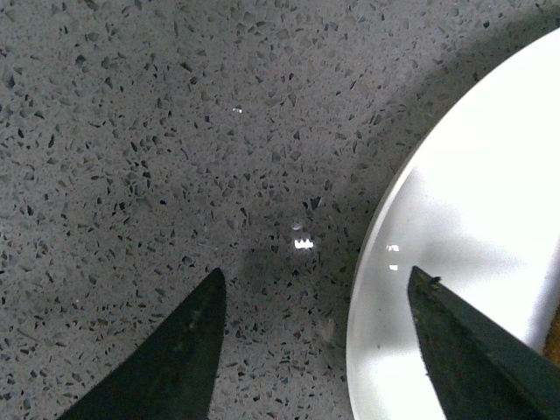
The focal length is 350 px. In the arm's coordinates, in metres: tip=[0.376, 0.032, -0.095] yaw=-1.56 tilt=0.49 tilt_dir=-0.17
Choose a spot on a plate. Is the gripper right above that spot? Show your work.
Plate: at (467, 213)
Going straight down, the gripper lands at: (309, 272)
Gap right in the image ≈ 0.051 m
Gap up in the image ≈ 0.020 m
Image right, in the arm's axes = (cos(yaw), sin(yaw)) = (cos(-1.56), sin(-1.56)) = (0.011, -1.000)
Image up, in the arm's axes = (-sin(yaw), cos(yaw)) = (1.000, 0.011)
Move = gap right · image right + gap up · image up = 0.051 · (0.011, -1.000) + 0.020 · (1.000, 0.011) = (0.021, -0.051) m
Target = tip + move = (0.376, 0.032) + (0.021, -0.051) = (0.397, -0.019) m
Distance to move = √(0.021² + (-0.051)²) = 0.055 m
Lined up (within 0.02 m)? 0.055 ≥ 0.02, so no
